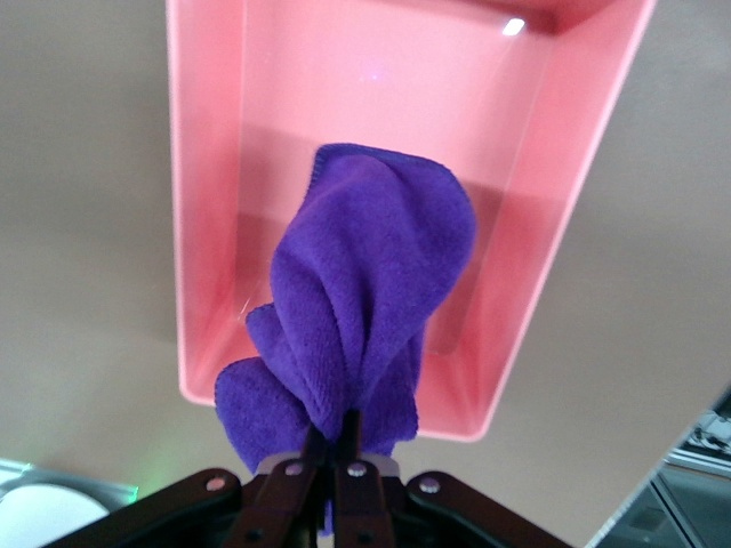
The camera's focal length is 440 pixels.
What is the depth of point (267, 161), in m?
0.350
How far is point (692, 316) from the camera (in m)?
0.411
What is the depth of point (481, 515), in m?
0.098
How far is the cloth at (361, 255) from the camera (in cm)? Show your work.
Actual size ≈ 10.0 cm
Edge pixels: (311, 421), (393, 152)
Apparent size = √((393 - 311)² + (421 - 152)²) = 281 px
Distance = focal length × actual size / apparent size = 440 × 10.0 / 281 = 15.7 cm
